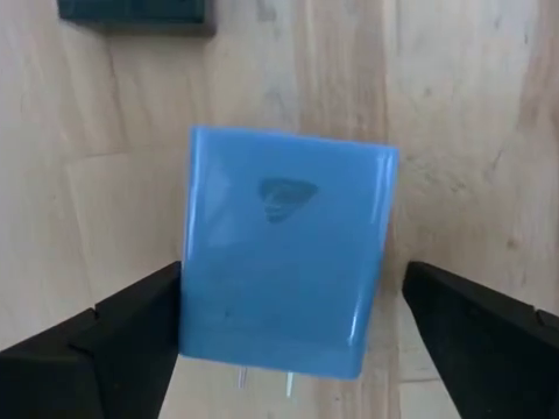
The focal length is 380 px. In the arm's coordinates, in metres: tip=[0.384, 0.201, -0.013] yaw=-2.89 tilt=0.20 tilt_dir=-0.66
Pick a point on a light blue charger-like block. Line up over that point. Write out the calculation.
Light blue charger-like block: pixel (289, 193)
Spot straight below the gripper: (300, 275)
Gap right in the image ≈ -0.002 m
Gap up in the image ≈ 0.029 m
Image right, in the arm's axes = (cos(yaw), sin(yaw)) = (cos(-2.89), sin(-2.89)) = (-0.969, -0.249)
Image up, in the arm's axes = (-sin(yaw), cos(yaw)) = (0.249, -0.969)
Move = gap right × image right + gap up × image up = -0.002 × (-0.969, -0.249) + 0.029 × (0.249, -0.969) = (0.009, -0.028) m
Goal = tip + move = (0.384, 0.201) + (0.009, -0.028) = (0.393, 0.173) m
Distance to move = √(0.009² + (-0.028)²) = 0.029 m
Lined up already (within 0.02 m)? 0.029 ≥ 0.02, so no
